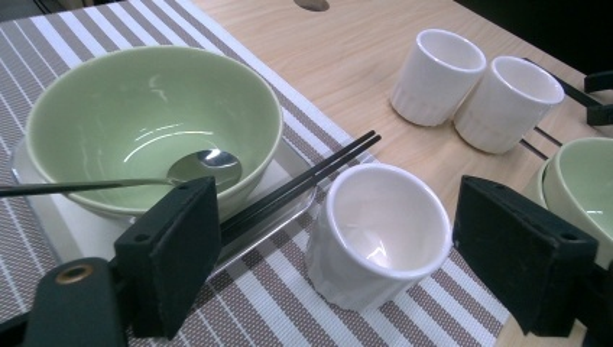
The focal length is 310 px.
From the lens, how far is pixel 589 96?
41.1cm

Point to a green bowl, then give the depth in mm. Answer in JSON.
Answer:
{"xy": [145, 114], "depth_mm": 207}

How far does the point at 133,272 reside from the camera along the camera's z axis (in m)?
0.06

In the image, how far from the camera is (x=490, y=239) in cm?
7.7

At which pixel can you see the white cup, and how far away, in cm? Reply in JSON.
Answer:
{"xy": [376, 233], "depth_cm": 20.3}

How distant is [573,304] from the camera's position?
0.06 meters

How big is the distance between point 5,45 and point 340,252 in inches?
13.00

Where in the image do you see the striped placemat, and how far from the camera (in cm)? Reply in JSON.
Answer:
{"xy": [289, 304], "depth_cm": 18.4}

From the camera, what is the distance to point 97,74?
177mm

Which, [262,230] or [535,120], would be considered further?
[535,120]

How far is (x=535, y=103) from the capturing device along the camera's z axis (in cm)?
24.6

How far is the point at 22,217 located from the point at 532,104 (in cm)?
36.4

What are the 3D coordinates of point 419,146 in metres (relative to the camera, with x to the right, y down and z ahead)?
(0.104, -0.025, 0.289)

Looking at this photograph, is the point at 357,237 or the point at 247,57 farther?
the point at 247,57

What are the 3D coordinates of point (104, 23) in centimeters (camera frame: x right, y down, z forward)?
(-20.0, -14.8, 30.8)

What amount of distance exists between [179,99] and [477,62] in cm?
24.6

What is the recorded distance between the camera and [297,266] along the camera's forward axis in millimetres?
198

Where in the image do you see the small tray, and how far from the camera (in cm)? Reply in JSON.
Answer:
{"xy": [80, 232], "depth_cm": 18.5}

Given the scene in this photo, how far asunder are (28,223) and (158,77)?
115mm

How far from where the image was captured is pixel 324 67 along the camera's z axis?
0.33 meters
